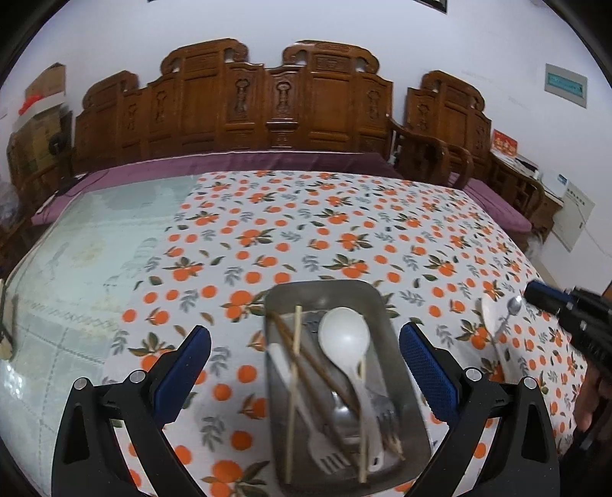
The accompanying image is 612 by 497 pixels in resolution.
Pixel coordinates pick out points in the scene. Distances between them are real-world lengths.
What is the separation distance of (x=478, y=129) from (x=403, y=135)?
762 mm

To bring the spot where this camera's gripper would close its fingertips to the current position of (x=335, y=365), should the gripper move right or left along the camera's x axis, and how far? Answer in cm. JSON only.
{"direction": "right", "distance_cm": 3.1}

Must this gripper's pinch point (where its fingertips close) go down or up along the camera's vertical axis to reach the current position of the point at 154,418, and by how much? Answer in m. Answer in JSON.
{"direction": "down", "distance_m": 0.017}

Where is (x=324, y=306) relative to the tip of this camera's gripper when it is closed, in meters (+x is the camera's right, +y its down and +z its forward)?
(0.022, 0.020, 0.144)

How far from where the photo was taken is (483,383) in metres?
0.057

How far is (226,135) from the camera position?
106.9 cm

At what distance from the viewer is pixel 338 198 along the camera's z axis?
19.93 inches

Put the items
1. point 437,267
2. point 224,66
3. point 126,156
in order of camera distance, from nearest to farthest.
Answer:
point 437,267
point 224,66
point 126,156

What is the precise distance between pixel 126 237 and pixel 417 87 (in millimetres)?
1552

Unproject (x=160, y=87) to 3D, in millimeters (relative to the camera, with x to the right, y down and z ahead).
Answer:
(-823, -981, 872)

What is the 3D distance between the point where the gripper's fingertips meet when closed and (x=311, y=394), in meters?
0.120

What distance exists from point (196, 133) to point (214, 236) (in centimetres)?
102.6

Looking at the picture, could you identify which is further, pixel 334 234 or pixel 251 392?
pixel 334 234

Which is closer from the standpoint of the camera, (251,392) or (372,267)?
(251,392)

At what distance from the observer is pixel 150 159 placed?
3.512 feet

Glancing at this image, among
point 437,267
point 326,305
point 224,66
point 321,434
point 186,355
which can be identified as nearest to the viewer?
point 186,355

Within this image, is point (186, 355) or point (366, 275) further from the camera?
point (366, 275)

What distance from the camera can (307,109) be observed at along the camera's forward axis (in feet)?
3.432

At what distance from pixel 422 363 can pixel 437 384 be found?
0.015 meters

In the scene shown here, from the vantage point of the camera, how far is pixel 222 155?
1.024 meters

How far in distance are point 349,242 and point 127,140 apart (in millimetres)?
1474

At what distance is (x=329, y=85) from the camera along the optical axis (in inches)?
38.70

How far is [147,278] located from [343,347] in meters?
0.290

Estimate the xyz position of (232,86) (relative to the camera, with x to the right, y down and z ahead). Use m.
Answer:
(-0.383, -0.913, 0.947)

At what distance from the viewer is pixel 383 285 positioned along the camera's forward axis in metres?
0.322

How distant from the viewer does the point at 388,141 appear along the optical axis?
44.26 inches

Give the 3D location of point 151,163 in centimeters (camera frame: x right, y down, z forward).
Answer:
(-84.3, -53.2, 100.6)
